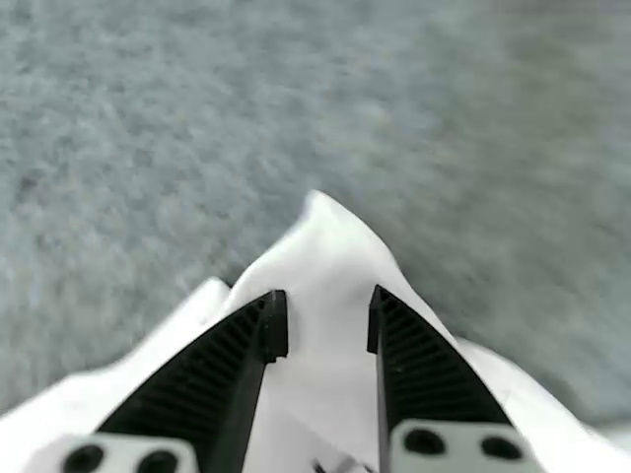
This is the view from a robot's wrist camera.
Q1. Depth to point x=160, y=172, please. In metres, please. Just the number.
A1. 0.120

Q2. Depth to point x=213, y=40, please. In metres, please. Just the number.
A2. 0.111

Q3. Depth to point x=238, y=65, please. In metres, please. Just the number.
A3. 0.114

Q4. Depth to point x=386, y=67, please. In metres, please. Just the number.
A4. 0.119

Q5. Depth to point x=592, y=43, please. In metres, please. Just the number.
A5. 0.124

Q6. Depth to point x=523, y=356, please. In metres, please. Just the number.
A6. 0.150

